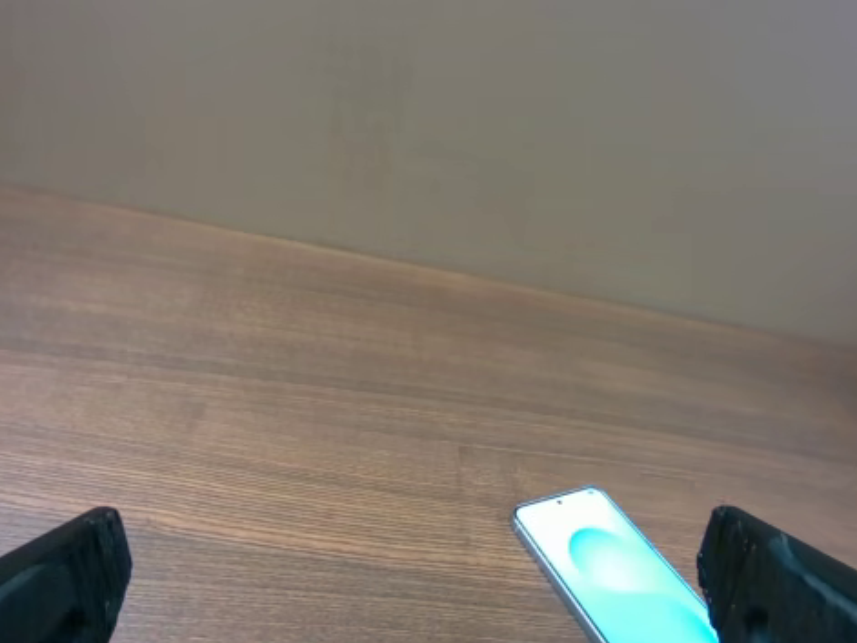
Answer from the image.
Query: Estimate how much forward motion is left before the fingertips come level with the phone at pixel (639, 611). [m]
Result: 0.132 m
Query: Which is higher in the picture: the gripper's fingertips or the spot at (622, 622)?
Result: the gripper's fingertips
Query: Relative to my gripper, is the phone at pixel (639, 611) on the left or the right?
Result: right
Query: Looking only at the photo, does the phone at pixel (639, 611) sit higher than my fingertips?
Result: no
